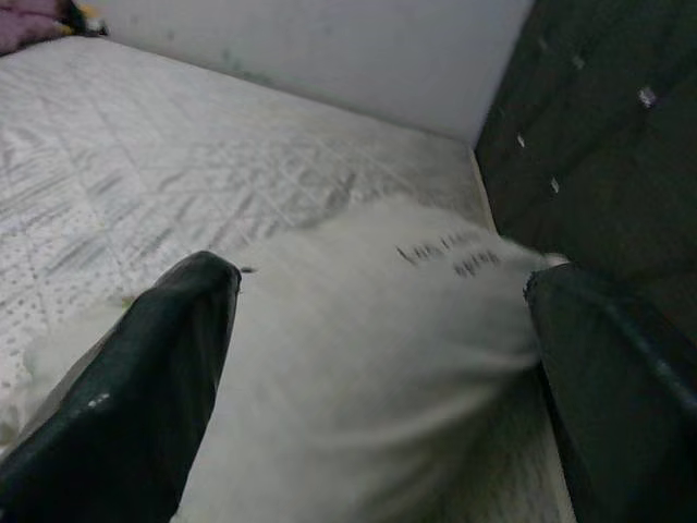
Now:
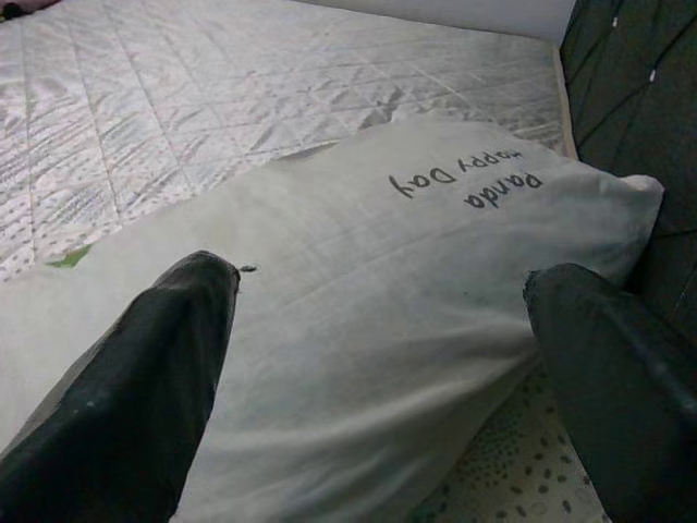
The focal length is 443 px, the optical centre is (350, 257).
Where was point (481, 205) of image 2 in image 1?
[465, 274]
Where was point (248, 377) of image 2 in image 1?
[332, 394]
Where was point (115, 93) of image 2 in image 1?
[95, 149]
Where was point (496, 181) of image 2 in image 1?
[470, 257]
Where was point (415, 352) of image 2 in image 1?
[438, 378]
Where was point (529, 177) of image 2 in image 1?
[491, 255]
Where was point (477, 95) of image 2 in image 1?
[417, 182]
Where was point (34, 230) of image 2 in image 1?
[35, 276]
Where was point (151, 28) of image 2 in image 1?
[120, 91]
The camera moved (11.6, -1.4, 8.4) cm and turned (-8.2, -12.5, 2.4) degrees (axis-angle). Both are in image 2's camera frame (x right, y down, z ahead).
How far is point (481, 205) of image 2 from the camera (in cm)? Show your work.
Same point in image 1: (465, 274)
Lens distortion: small
With the camera's turn undone = (465, 274) rotated by (8.2, 12.5, -2.4) degrees = (577, 201)
Shift in x = 577 - 481 = 96 px
Pixels from centre = 577 - 350 = 227 px
Depth = (focal length * move right - pixels from centre * move ahead) / shift = (443 * 11.6 - 227 * 8.4) / 96 = (5138.8 - 1906.8) / 96 = 3232 / 96 = 33.7 cm
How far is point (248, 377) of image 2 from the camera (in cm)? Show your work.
Same point in image 1: (332, 394)
Lens distortion: small
With the camera's turn undone = (332, 394) rotated by (8.2, 12.5, -2.4) degrees = (433, 327)
Shift in x = 433 - 248 = 185 px
Pixels from centre = 433 - 350 = 83 px
Depth = (focal length * move right - pixels from centre * move ahead) / shift = (443 * 11.6 - 83 * 8.4) / 185 = (5138.8 - 697.2) / 185 = 4441.6 / 185 = 24.0 cm
